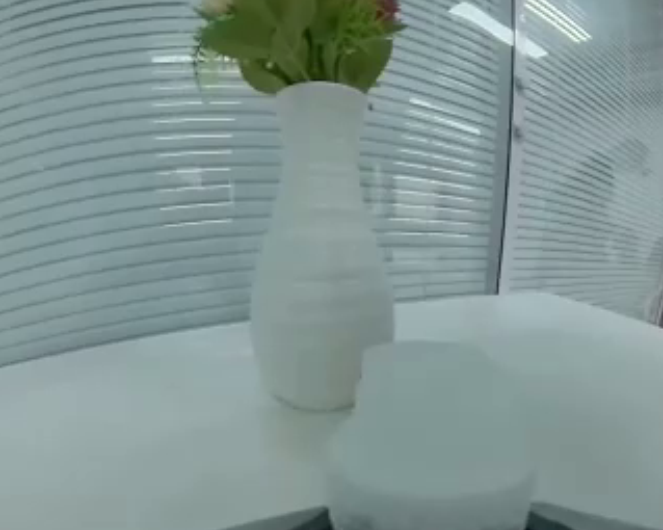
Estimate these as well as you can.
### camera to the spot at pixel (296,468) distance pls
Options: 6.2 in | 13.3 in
6.2 in

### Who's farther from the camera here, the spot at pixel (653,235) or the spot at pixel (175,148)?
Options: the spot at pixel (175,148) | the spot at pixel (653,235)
the spot at pixel (653,235)

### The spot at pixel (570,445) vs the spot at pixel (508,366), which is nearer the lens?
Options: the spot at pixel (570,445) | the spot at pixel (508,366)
the spot at pixel (570,445)

